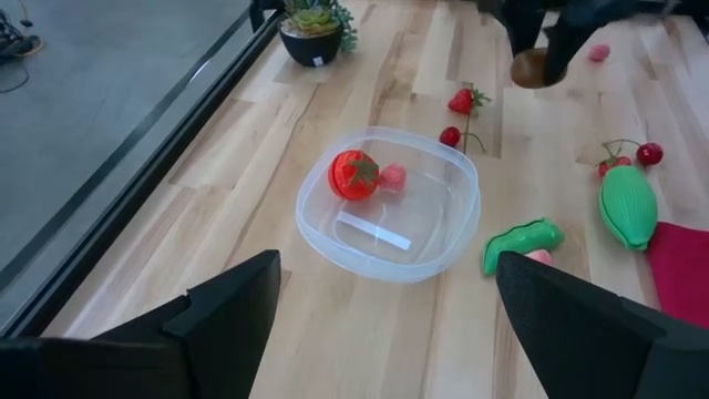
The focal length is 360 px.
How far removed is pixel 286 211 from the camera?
0.41 meters

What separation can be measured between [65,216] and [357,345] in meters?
1.80

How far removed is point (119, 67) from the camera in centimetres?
226.8

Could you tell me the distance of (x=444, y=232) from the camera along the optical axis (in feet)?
1.25

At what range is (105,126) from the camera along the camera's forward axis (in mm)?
1923

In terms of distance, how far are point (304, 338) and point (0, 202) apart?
6.738ft

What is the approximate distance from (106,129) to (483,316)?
2.21m

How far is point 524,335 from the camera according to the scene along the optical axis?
9.2 centimetres

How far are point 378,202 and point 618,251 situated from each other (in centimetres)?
25.1

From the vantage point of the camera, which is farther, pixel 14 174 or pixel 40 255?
pixel 14 174

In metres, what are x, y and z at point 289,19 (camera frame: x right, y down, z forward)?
(-0.104, -0.280, 0.544)

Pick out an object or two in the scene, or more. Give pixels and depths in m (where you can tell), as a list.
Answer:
- red ball (355, 174): 0.372 m
- pink berry (393, 175): 0.397 m
- clear tupperware (438, 237)

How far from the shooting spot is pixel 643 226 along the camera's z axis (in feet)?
1.12

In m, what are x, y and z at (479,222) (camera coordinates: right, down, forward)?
(0.132, 0.021, 0.389)

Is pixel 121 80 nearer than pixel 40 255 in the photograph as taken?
No

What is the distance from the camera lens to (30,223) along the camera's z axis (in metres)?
1.55

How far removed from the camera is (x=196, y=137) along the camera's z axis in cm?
49.0

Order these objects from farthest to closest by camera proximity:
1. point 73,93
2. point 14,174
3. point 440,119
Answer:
1. point 73,93
2. point 14,174
3. point 440,119
